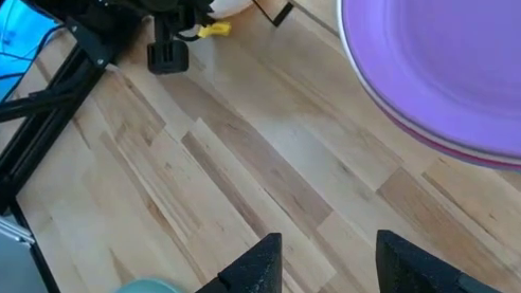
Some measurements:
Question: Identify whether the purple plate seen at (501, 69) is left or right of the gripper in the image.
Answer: right

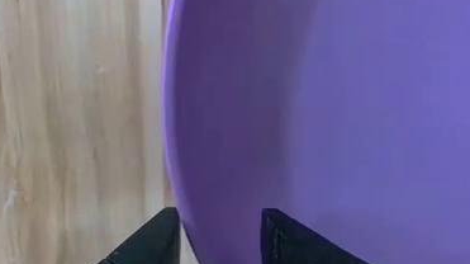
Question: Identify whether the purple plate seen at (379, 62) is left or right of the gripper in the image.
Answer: right

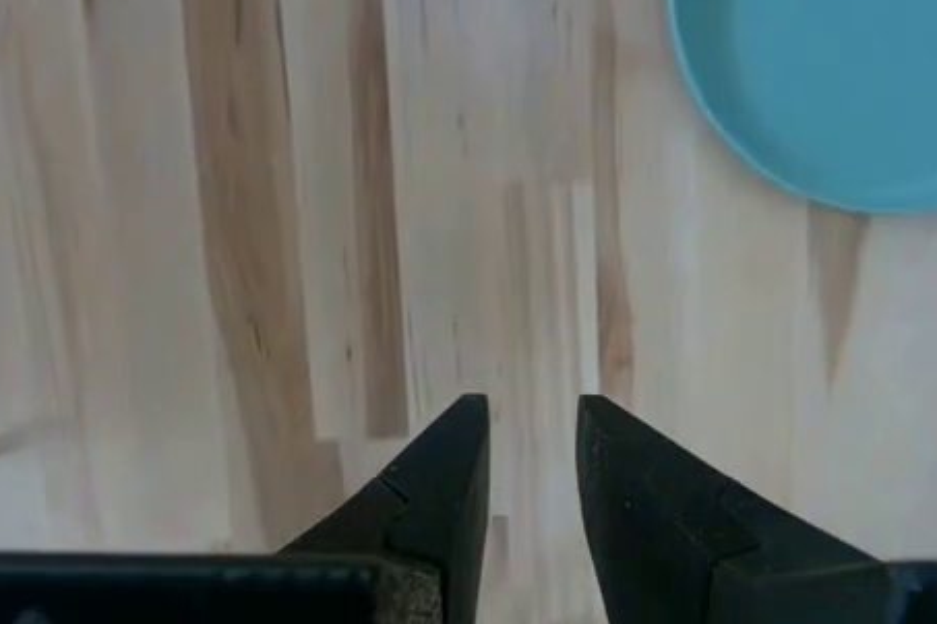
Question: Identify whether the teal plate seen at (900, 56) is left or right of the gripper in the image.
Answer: right

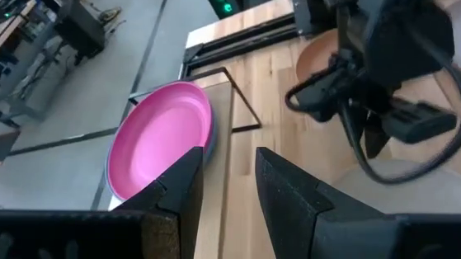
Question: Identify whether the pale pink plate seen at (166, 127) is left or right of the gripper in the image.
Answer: left

